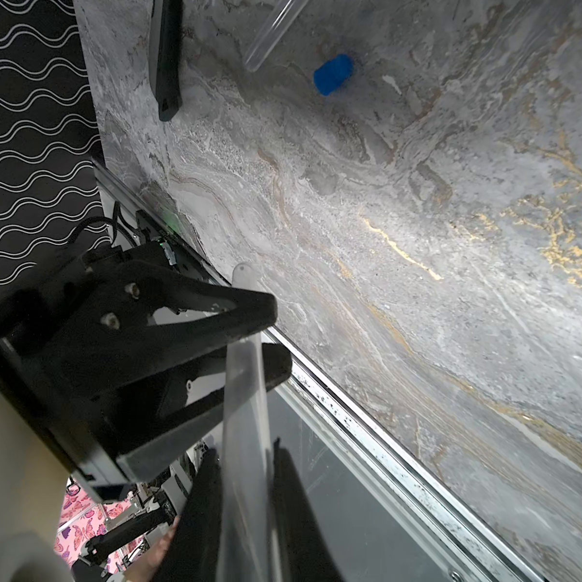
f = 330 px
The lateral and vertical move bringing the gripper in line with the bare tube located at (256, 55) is 0.3 centimeters to the left and 12.3 centimeters up.
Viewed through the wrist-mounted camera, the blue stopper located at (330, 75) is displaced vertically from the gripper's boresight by 10.6 centimeters up.
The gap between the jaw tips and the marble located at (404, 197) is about 17.4 centimeters.
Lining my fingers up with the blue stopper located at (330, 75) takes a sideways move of 4.3 centimeters to the right.
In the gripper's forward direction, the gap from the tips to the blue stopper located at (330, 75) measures 17.0 centimeters.
